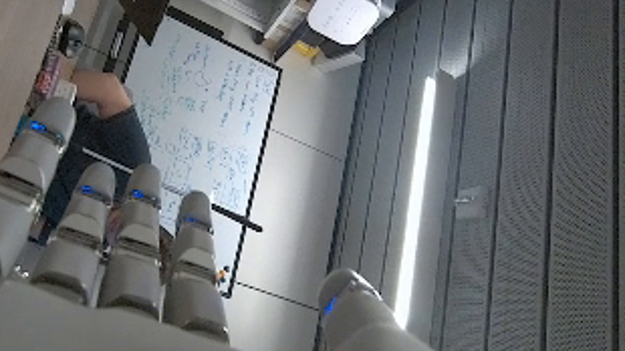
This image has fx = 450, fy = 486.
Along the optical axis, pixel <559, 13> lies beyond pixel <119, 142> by 0.63 metres.
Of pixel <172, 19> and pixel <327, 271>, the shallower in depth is pixel <172, 19>.
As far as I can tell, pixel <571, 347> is 1.47 metres from the camera.
